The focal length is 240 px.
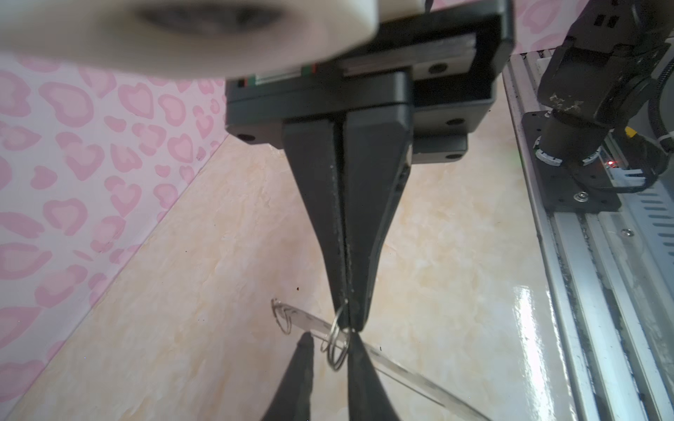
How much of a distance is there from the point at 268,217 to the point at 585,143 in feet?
1.561

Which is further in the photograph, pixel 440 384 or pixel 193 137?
pixel 193 137

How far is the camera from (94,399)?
1.110 ft

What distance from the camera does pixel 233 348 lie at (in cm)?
32.2

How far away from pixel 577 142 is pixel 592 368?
0.795 feet

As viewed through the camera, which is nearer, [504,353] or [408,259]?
[504,353]

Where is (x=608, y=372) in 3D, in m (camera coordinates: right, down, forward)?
(0.254, 0.137, 0.213)

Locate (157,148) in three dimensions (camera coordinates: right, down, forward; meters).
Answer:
(-0.414, -0.140, 0.574)

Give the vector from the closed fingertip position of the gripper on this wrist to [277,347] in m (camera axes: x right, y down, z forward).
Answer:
(-0.064, 0.116, 0.213)

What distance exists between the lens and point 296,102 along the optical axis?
3.25 inches

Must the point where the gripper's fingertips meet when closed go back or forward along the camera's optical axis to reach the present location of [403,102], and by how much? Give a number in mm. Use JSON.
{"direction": "back", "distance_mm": 22}

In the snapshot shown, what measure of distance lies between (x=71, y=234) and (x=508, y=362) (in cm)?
70.2

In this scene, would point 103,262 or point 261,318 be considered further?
point 103,262

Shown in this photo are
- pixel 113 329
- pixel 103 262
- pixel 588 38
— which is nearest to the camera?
pixel 588 38

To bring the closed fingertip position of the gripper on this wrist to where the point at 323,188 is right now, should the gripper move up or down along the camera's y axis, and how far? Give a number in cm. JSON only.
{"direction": "up", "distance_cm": 5.8}

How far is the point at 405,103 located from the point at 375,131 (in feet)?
0.038

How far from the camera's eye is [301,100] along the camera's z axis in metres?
0.082

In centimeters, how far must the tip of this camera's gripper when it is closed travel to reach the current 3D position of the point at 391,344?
21.5

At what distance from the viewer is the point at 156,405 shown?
0.308 meters

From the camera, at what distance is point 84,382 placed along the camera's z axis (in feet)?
1.177

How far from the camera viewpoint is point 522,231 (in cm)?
30.6

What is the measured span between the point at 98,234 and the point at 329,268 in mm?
607

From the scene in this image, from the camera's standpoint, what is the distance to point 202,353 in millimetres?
332

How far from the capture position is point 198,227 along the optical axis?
1.638 feet

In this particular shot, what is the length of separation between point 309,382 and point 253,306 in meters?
0.309

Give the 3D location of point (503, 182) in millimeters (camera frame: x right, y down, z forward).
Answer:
(266, -38, 355)

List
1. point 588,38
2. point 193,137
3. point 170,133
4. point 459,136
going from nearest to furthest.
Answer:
point 459,136 → point 588,38 → point 170,133 → point 193,137
